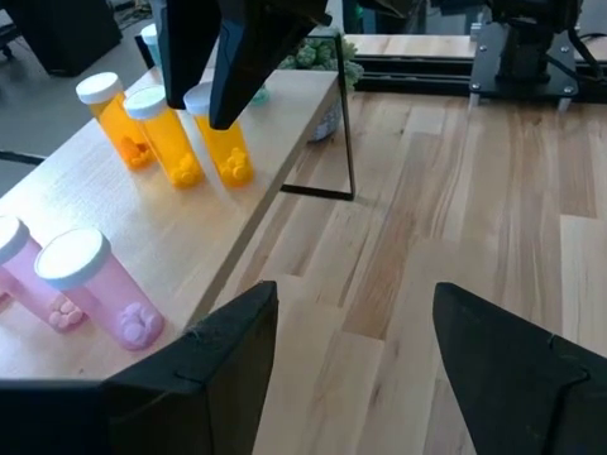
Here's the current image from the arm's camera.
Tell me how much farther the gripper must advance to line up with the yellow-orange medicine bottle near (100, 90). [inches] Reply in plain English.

For the fingertips to be even with the yellow-orange medicine bottle near (100, 90), the arm must advance 6.6 inches.

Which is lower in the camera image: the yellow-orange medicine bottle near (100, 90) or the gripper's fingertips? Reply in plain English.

The gripper's fingertips are lower in the camera image.

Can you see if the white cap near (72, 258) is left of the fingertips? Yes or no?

Yes.

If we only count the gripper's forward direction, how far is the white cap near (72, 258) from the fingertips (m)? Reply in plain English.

Depth-wise, along the approach, the white cap near (72, 258) lies in front of the fingers by 0.047 metres.

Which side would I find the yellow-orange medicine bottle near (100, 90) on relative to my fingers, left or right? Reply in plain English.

The yellow-orange medicine bottle near (100, 90) lies to the gripper's left.

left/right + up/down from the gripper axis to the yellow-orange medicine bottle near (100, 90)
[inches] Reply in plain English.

To line the gripper up with the yellow-orange medicine bottle near (100, 90) in its own frame, it should move 5.9 inches to the left and 2.0 inches up.

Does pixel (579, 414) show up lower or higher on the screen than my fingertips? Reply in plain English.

Pixel (579, 414) is lower in the photo.

